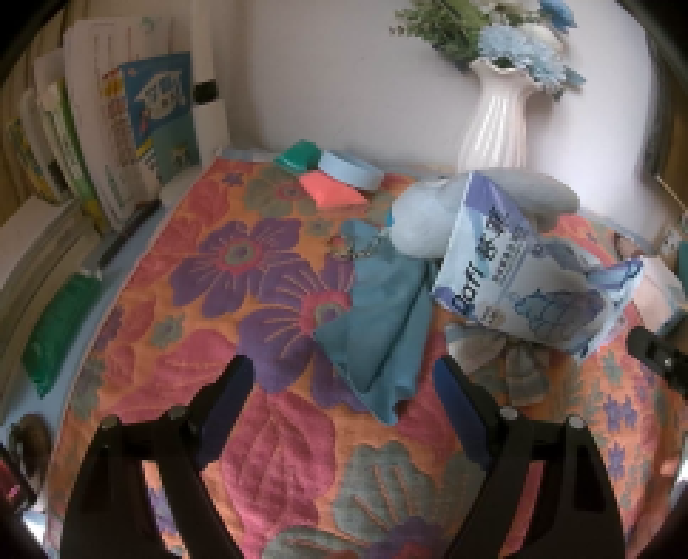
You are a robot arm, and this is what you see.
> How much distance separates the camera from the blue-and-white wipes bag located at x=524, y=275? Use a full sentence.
The distance between the camera and the blue-and-white wipes bag located at x=524, y=275 comes out to 10.7 cm.
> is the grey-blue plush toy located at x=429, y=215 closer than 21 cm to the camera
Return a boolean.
True
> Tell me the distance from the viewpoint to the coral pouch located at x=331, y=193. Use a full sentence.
The scene depth at the coral pouch located at x=331, y=193 is 23.2 cm.
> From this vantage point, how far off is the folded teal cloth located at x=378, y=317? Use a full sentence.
Measured from the camera, the folded teal cloth located at x=378, y=317 is 14.7 cm away.
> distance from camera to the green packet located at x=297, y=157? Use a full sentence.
In this image, the depth of the green packet located at x=297, y=157 is roughly 26.3 cm.
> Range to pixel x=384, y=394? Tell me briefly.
The scene depth at pixel x=384, y=394 is 12.4 cm.
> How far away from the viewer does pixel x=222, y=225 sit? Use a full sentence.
From the viewpoint of this photo, pixel x=222, y=225 is 22.6 cm away.
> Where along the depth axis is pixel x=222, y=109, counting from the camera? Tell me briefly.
The z-distance from the camera to pixel x=222, y=109 is 27.0 cm.
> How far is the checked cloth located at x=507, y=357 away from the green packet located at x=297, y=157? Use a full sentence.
Measured in 3D, the distance from the checked cloth located at x=507, y=357 to the green packet located at x=297, y=157 is 27.0 cm.
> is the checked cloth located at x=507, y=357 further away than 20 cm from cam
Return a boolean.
False
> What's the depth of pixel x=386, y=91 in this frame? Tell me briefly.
Pixel x=386, y=91 is at a depth of 28.5 cm.
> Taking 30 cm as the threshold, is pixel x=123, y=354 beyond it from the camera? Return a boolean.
False
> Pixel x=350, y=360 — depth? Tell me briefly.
Pixel x=350, y=360 has a depth from the camera of 13.3 cm.
